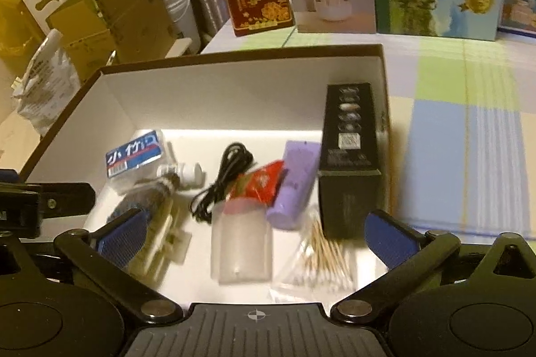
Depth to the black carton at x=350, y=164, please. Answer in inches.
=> 8.9in
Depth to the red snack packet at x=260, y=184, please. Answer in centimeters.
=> 30.9cm
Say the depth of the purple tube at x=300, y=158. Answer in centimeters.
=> 35.0cm
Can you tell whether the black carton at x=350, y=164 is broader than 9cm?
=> No
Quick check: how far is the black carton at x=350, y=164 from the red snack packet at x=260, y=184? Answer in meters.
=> 0.107m
